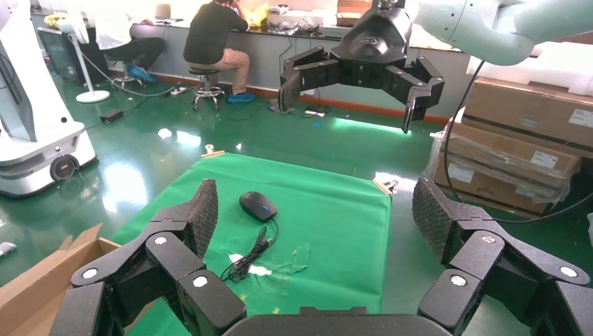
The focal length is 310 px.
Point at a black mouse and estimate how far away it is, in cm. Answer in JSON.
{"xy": [258, 206], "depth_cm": 75.7}
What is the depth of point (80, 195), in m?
2.061
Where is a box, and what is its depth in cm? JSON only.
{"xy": [534, 113], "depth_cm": 167.2}
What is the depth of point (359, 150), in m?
2.612
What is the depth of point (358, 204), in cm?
80.2
